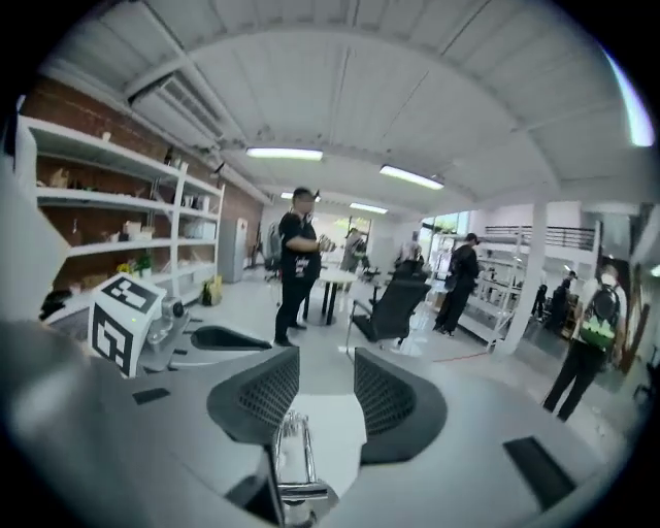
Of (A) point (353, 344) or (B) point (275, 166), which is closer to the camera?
(A) point (353, 344)

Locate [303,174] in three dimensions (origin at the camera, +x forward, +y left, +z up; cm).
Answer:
(347.2, 58.5, 236.7)

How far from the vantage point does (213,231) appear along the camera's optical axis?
232.9 centimetres

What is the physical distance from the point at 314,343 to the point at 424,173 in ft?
11.582

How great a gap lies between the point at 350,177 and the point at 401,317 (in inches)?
129.19

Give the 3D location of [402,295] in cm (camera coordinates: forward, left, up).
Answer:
(126.3, -65.0, -21.4)

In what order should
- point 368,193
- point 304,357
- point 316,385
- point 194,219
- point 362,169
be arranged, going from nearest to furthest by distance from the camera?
point 316,385 → point 304,357 → point 194,219 → point 362,169 → point 368,193

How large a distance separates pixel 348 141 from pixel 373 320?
2.689 m

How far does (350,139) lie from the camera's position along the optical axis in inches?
81.60

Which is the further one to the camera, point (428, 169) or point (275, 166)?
point (275, 166)

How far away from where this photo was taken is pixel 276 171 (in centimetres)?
338.6

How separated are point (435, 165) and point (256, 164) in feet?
12.226

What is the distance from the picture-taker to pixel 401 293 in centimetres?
125.0

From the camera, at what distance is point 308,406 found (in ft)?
1.263

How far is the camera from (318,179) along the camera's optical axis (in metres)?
3.695

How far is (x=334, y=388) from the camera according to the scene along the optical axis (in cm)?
126.0

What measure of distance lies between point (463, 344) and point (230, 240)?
4989 millimetres

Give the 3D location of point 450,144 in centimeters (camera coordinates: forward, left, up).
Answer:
(154.2, -178.0, 182.8)

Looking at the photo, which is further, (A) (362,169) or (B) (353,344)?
(A) (362,169)

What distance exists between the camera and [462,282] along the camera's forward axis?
2049mm

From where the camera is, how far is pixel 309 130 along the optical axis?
1.939 m

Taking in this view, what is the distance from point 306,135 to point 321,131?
0.913 ft

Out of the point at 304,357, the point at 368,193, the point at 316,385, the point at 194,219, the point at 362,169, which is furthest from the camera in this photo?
the point at 368,193
